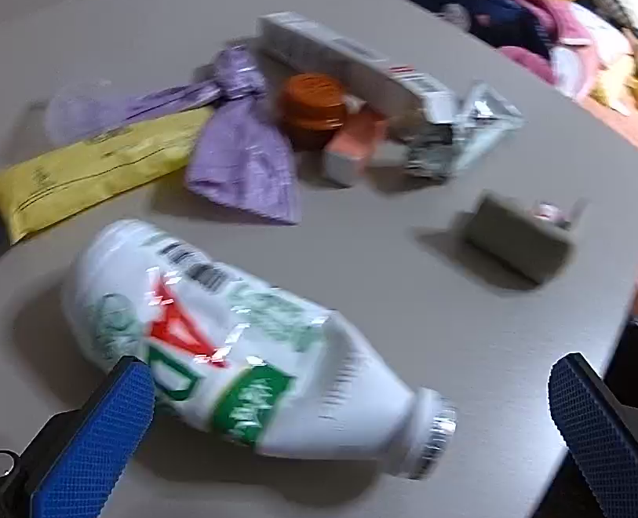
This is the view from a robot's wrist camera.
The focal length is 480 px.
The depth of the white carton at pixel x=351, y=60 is 28 centimeters.
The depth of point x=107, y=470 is 9 centimeters.
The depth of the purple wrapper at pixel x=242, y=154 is 24 centimeters.
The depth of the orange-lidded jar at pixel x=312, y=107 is 26 centimeters.
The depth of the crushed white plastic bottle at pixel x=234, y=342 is 15 centimeters.
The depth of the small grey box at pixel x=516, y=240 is 24 centimeters.
